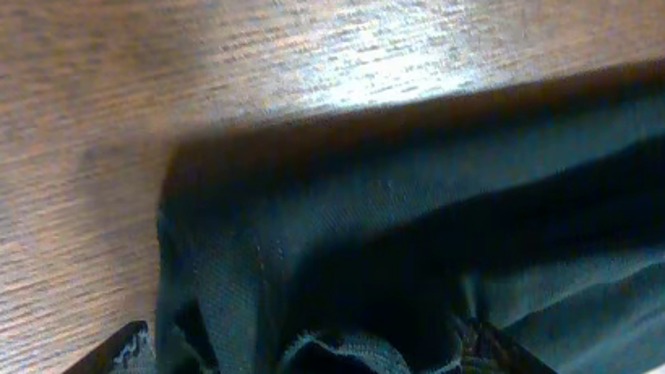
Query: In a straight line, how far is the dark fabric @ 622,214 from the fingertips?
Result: ~125 mm
